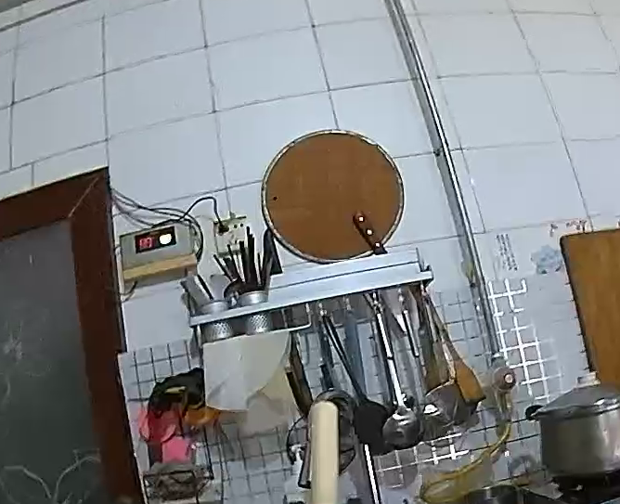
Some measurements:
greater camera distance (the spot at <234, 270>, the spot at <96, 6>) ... the spot at <96, 6>
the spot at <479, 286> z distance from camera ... 4.7 feet
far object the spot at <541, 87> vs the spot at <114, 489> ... the spot at <541, 87>
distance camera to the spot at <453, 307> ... 4.6 feet
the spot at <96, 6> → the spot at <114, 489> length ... 5.1 feet
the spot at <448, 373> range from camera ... 4.3 feet
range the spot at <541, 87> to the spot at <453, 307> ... 2.6 feet
